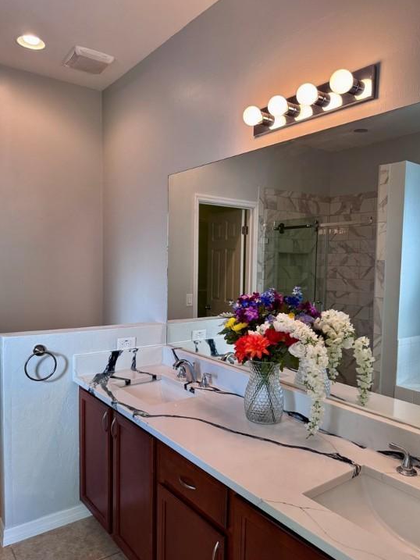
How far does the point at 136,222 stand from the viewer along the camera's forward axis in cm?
293

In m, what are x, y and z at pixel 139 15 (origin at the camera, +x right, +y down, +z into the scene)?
(-0.39, -1.46, 2.28)

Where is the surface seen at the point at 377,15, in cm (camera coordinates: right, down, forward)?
(58, -91, 142)

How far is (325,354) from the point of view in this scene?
140 cm

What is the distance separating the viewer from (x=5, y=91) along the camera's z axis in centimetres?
295

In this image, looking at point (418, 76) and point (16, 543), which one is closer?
point (418, 76)

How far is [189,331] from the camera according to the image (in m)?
2.46

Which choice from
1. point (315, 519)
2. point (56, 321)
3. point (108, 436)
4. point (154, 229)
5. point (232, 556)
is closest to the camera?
point (315, 519)

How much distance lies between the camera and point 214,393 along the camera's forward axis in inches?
80.2

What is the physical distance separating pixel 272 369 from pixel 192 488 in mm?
526

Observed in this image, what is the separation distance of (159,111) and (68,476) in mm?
2312

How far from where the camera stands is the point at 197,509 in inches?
55.7

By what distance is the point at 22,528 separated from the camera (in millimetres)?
2247

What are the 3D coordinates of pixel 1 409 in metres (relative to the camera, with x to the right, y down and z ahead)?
(-1.12, 0.70, 2.20)

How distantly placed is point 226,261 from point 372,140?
94cm

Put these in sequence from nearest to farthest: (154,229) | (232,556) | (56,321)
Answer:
(232,556) → (154,229) → (56,321)

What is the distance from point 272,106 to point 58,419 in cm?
201

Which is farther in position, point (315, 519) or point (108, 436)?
point (108, 436)

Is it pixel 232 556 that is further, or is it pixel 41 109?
pixel 41 109

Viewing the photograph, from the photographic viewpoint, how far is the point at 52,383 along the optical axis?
2.31 m

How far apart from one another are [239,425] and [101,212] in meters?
2.34

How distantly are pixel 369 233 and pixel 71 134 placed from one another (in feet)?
8.56

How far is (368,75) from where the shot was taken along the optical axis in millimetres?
1441
